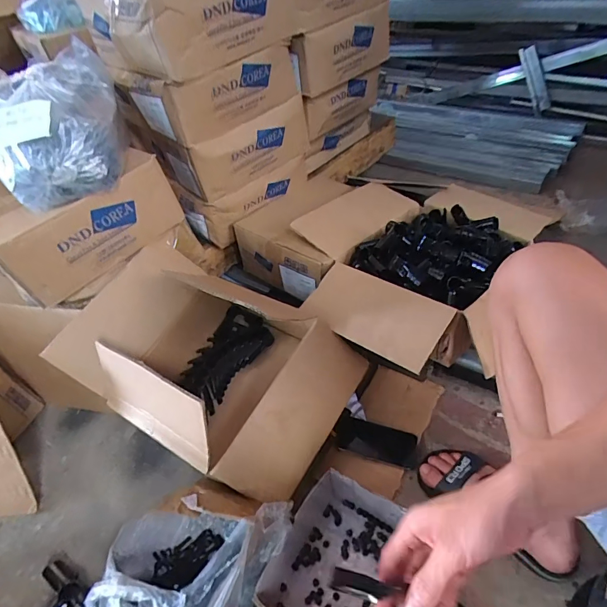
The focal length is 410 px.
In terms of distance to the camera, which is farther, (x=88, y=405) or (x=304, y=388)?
(x=88, y=405)

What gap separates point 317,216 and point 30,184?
0.528m

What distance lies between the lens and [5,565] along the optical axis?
0.722 m

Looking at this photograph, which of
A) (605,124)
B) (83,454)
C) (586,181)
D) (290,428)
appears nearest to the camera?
(290,428)

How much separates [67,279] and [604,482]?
84.2 centimetres

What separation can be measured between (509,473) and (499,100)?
6.054ft

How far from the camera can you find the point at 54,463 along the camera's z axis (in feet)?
2.801

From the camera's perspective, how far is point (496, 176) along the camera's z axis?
1434 millimetres

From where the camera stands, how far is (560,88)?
5.622ft

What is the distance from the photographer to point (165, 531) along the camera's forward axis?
0.664 meters

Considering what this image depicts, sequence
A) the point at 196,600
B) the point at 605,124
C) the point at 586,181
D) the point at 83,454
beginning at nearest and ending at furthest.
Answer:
the point at 196,600 → the point at 83,454 → the point at 586,181 → the point at 605,124

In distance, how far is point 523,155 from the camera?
147.8 cm

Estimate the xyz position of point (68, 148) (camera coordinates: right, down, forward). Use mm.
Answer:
(-380, -252, 692)

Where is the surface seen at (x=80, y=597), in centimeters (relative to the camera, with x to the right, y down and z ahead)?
(-33.8, 45.0, 64.2)

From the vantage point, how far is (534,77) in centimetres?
140.4

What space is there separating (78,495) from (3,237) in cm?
47.9

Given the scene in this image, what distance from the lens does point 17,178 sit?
705mm

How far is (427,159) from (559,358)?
4.487 feet

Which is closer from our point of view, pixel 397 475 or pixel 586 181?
pixel 397 475

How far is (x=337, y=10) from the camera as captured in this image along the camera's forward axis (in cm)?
102.1

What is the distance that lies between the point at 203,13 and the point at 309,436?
776 mm

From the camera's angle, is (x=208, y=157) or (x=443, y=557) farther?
(x=208, y=157)

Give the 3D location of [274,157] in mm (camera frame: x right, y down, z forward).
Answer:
(-67, -353, 996)
